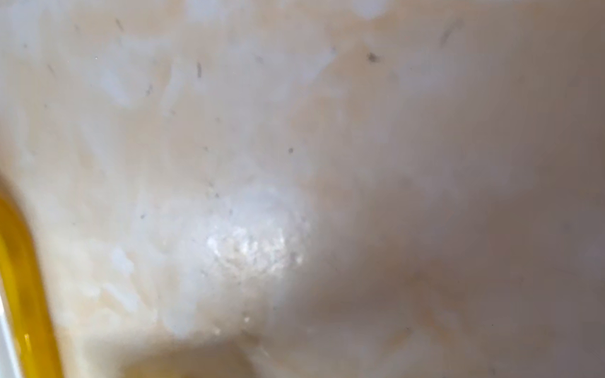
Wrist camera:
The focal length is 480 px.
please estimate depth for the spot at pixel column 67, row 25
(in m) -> 0.086 m
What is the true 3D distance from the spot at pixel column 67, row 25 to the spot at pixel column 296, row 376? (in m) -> 0.075 m
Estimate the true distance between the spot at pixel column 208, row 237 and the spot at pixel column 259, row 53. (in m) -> 0.032 m
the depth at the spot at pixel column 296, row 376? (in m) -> 0.090 m
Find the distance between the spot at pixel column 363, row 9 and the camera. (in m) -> 0.071 m
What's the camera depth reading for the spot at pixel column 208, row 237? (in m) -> 0.088 m
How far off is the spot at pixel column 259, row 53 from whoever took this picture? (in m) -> 0.077 m
